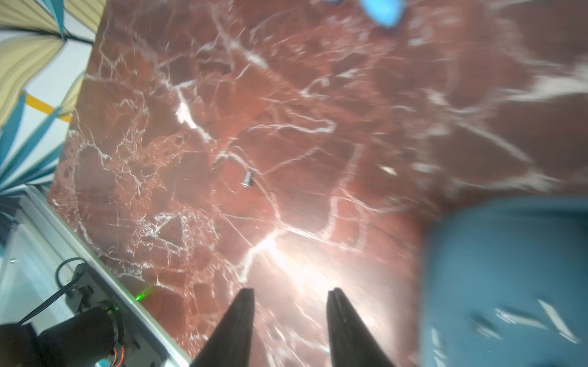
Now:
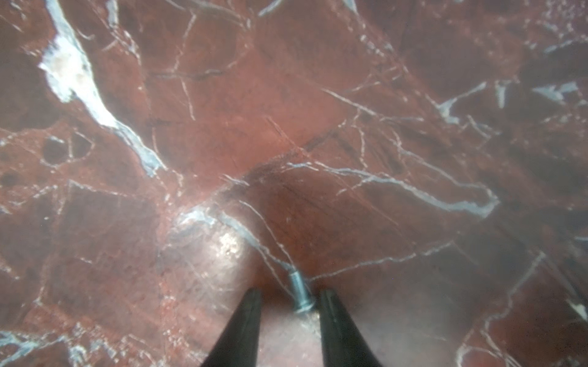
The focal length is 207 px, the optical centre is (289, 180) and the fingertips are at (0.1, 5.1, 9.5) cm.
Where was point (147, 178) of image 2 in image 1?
[205, 144]
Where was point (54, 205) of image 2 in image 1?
[178, 160]
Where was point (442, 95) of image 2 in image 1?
[301, 88]
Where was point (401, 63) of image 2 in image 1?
[285, 81]
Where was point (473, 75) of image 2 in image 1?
[312, 77]
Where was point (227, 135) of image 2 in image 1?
[229, 122]
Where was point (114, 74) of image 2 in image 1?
[195, 110]
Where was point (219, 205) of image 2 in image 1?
[228, 149]
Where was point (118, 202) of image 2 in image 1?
[196, 155]
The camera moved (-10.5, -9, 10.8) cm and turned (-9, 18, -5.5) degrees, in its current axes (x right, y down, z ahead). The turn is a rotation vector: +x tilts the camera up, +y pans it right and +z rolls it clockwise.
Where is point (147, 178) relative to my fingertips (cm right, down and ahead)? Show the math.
In image 1: (205, 144)
Lens distortion: small, but non-square pixels can throw off triangulation
Estimated depth ≈ 9.3 cm
Right of the camera = (x − centre x) × depth ÷ focal length = (147 − 289) × 9.3 ÷ 207 = -6.4 cm
Down from the camera = (y − centre y) × depth ÷ focal length = (178 − 180) × 9.3 ÷ 207 = -0.1 cm
Offset = (right, down, depth) − fingertips = (-6.4, -0.1, 9.3) − (0.1, 5.1, 9.5) = (-6.5, -5.2, -0.2) cm
Would closing now pinch that exact spot? no
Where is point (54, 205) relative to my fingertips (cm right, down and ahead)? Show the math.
In image 1: (178, 160)
Lens distortion: small
Corrected for the turn = (178, 160) rotated by (9, -18, 5.5) degrees = (71, 98)
Disparity in y = 98 − 205 = -107 px
Pixels from centre = 98 − 180 = -82 px
Depth = (focal length × move down − pixels from centre × move ahead) ÷ disparity = (207 × (-9) − (-82) × 10.8) ÷ (-107) = (-1863 − (-885.6)) ÷ (-107) = -977.4 ÷ (-107) = 9.1 cm
Right of the camera = (x − centre x) × depth ÷ focal length = (54 − 289) × 9.1 ÷ 207 = -10.3 cm
Down from the camera = (y − centre y) × depth ÷ focal length = (205 − 180) × 9.1 ÷ 207 = 1.1 cm
Offset = (right, down, depth) − fingertips = (-10.3, 1.1, 9.1) − (0.1, 5.1, 9.5) = (-10.4, -4.0, -0.4) cm
Would closing now pinch that exact spot? no
